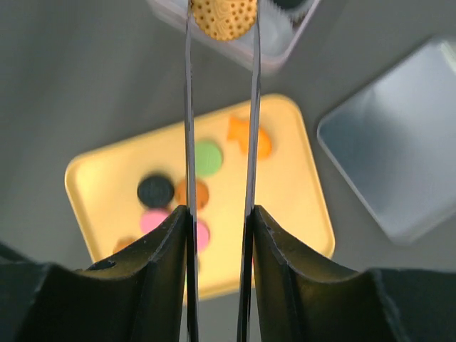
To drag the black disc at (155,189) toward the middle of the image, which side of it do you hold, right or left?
Right
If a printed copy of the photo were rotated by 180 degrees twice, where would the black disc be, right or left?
Left
